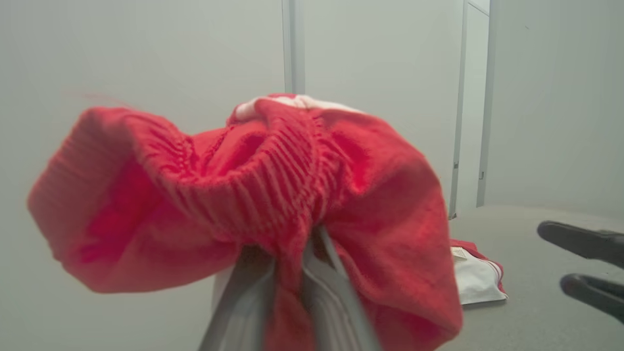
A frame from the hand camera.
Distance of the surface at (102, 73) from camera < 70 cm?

Yes

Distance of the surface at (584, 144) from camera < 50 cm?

No

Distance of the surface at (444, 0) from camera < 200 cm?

Yes

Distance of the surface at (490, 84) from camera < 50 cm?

No

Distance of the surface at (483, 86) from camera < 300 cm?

Yes

